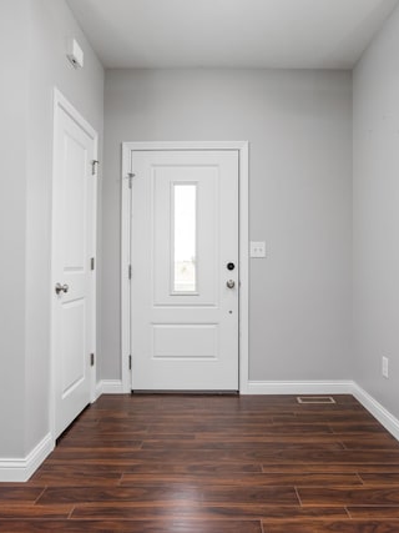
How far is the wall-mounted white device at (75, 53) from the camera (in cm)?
289.1
